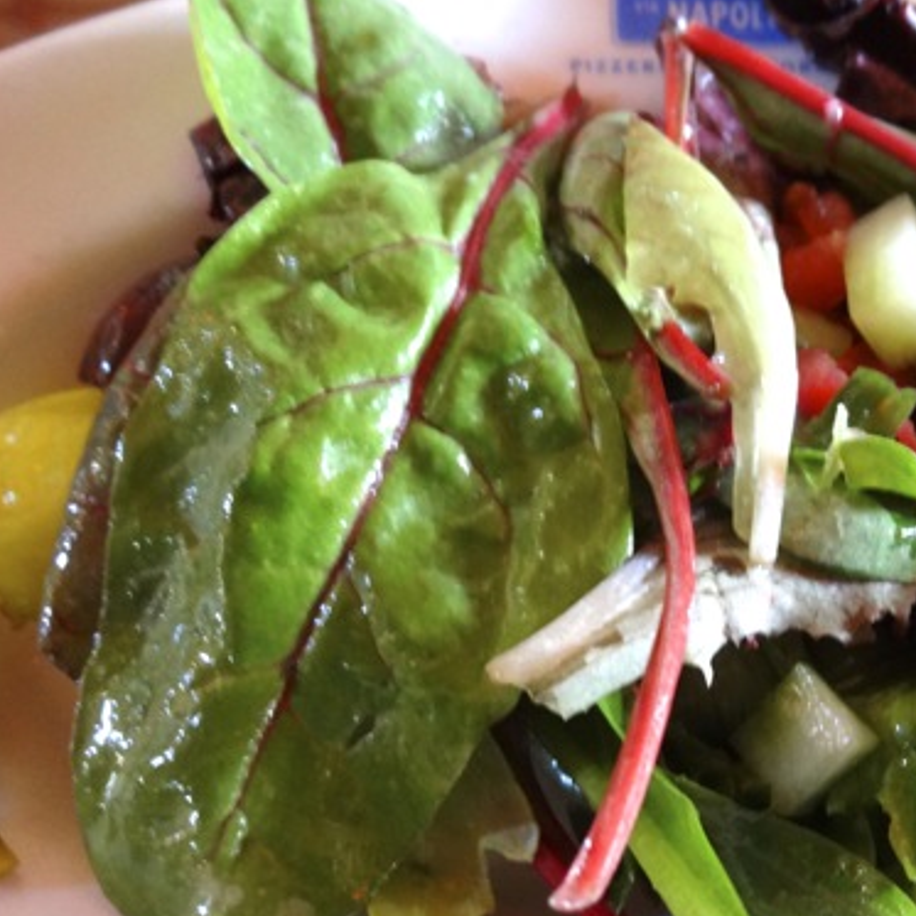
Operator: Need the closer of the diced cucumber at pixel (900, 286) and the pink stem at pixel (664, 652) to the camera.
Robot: Going with the pink stem.
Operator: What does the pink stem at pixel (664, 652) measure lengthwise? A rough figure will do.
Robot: 5cm, roughly.
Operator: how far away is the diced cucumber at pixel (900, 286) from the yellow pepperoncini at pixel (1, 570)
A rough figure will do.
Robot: Straight line: 11cm.
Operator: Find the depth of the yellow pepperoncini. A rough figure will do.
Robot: 24cm.
